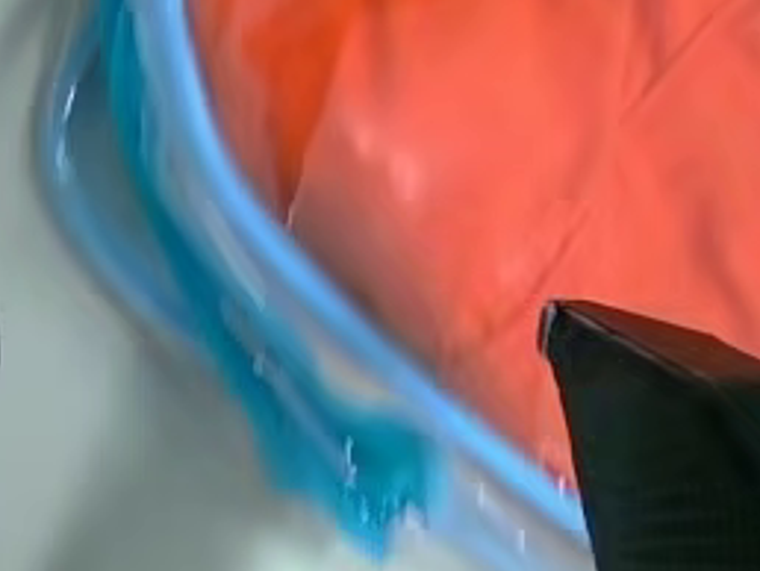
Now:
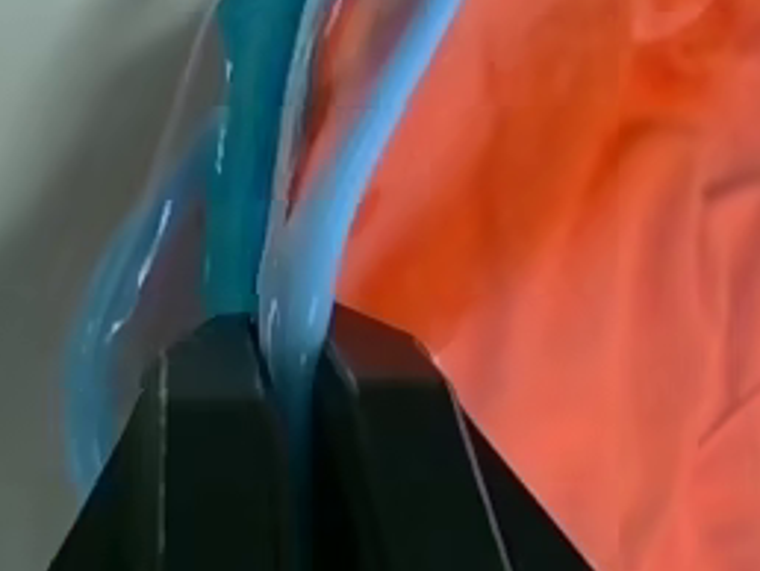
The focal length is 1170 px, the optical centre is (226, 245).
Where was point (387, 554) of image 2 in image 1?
on the gripper
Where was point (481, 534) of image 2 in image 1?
on the gripper
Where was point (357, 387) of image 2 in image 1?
on the gripper
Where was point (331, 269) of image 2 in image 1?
moved
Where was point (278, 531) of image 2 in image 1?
on the gripper
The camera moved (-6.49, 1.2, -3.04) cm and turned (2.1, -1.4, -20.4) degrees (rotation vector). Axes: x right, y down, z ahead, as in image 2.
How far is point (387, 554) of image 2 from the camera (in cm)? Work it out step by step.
Match in image 1: it moves with the camera, so can't triangulate
Depth ~ 6.5 cm
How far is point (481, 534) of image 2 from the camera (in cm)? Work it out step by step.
Match in image 1: it moves with the camera, so can't triangulate
Depth ~ 6.7 cm
